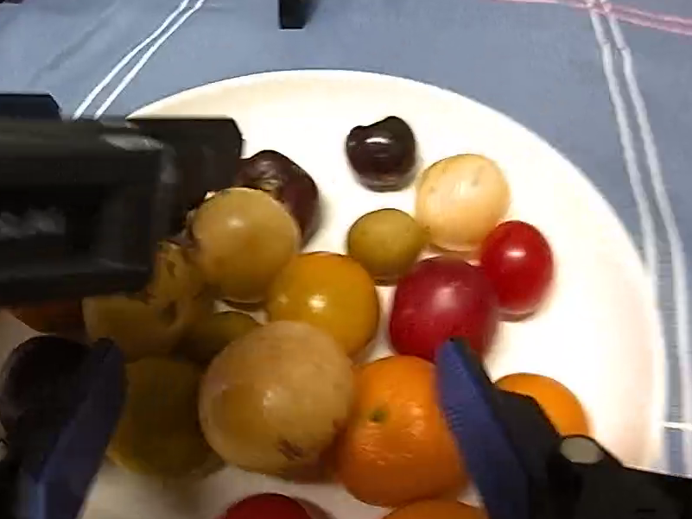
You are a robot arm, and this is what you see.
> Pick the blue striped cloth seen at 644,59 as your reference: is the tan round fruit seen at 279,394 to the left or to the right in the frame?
Left
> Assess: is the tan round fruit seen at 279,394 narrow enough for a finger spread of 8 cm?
Yes
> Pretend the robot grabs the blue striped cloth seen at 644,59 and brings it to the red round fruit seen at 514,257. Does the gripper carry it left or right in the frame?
Left
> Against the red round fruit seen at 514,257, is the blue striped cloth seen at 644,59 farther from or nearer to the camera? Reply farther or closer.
Farther
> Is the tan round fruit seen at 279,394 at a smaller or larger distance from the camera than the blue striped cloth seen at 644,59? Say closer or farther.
Closer
